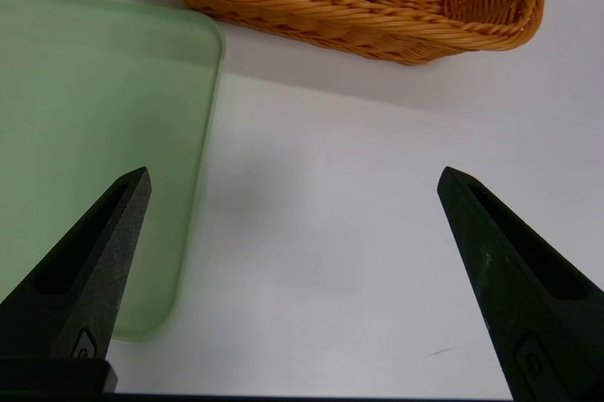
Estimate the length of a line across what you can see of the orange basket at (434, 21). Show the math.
Physical size ≈ 22.8 cm
Edges: (235, 24), (539, 24)
Apparent size = 539 - 235 = 304 px
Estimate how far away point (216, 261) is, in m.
0.292
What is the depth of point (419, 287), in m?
0.295
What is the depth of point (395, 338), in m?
0.286
